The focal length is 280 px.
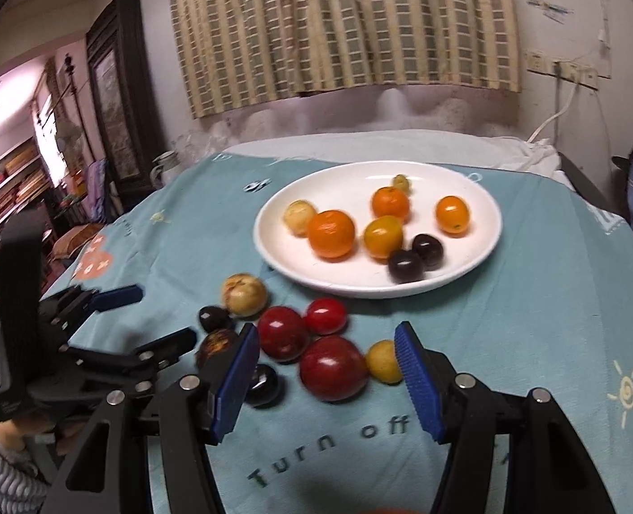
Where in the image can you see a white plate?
(476, 189)

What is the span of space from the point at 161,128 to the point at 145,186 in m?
0.384

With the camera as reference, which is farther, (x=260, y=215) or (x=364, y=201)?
(x=364, y=201)

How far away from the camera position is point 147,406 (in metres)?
0.067

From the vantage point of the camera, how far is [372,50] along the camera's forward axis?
790 millimetres

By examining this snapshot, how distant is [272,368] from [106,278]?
327mm

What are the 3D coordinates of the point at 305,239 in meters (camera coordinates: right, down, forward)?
(-0.012, -0.019, 0.295)

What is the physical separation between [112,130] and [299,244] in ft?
6.100

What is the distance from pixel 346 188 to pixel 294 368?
0.256 metres

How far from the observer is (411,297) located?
20.9 cm

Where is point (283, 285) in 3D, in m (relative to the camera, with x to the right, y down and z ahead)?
(-0.031, 0.026, 0.252)

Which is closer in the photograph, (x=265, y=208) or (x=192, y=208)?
(x=265, y=208)

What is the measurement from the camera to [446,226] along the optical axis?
0.812 feet

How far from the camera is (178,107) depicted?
1.278 metres

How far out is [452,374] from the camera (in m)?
0.076

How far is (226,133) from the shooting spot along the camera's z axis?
129.2 cm

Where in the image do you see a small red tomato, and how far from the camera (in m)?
[326,316], 0.194 m

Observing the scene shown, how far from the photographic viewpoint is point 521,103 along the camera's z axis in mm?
692

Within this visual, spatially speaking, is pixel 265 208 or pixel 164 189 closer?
pixel 265 208
